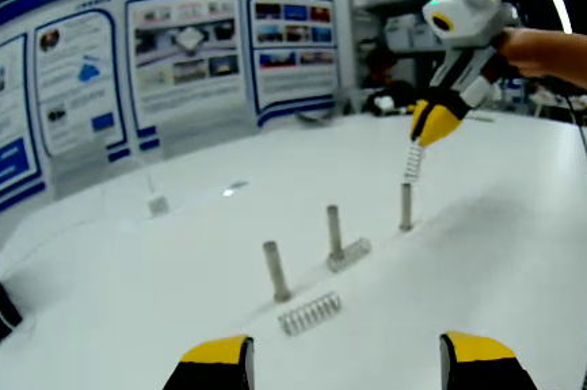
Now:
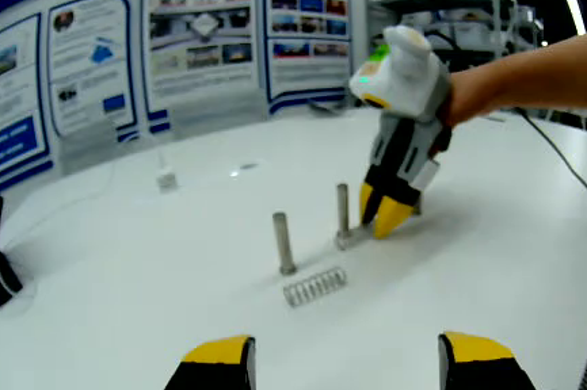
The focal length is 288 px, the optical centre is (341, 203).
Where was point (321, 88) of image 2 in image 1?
[310, 97]
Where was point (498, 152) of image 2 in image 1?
[489, 155]
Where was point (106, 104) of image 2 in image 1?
[95, 123]
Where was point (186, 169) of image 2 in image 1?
[177, 191]
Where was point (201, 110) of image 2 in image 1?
[189, 127]
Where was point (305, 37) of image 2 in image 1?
[291, 46]
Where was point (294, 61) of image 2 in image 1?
[281, 71]
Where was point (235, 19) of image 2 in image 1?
[220, 32]
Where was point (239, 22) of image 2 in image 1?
[224, 34]
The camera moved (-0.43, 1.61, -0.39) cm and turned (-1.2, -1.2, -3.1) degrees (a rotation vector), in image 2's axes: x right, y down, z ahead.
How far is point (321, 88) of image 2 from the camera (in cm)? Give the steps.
Same point in image 1: (310, 97)
Lens distortion: too large to triangulate
Depth ≈ 251.5 cm
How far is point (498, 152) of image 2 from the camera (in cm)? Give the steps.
Same point in image 1: (489, 155)
Lens distortion: too large to triangulate
Depth ≈ 63.1 cm
